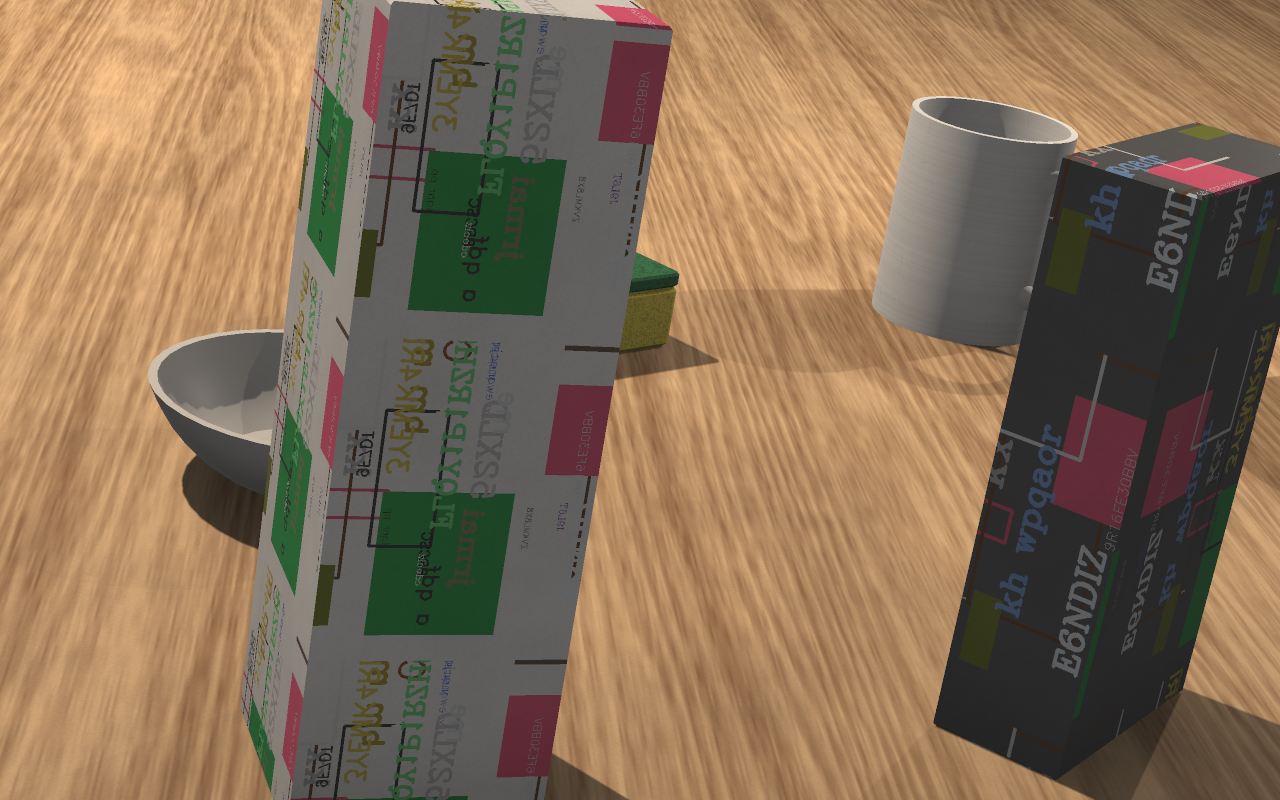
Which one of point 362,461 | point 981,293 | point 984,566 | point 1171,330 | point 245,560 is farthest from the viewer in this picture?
point 981,293

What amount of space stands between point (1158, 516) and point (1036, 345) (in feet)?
0.21

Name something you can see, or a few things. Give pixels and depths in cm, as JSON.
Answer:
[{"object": "box", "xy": [1118, 444], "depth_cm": 65.8}]

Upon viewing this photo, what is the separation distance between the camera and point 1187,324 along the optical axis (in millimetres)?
652

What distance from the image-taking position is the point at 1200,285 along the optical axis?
25.61 inches

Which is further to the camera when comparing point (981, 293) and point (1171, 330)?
point (981, 293)

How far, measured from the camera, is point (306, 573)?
1.914 ft

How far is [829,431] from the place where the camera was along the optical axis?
933 mm

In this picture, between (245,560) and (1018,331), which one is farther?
(1018,331)

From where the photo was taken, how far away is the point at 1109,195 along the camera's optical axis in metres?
0.65

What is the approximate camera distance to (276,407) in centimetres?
62.1

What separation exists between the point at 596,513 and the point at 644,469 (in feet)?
0.16

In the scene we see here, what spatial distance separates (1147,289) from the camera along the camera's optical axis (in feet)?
2.11

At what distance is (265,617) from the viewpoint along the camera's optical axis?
0.63 metres

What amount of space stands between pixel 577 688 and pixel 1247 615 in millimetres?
263

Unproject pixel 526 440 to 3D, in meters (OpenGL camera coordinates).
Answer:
(-0.027, -0.010, -0.575)

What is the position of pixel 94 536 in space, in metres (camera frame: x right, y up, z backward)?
(-0.168, -0.042, -0.739)

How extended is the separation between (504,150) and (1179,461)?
0.24m
